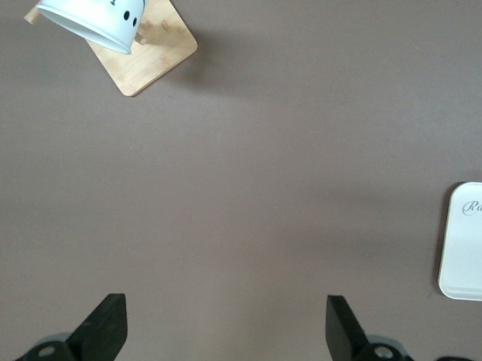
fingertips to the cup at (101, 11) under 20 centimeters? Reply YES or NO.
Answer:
NO.
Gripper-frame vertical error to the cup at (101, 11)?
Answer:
21.3 centimeters up.
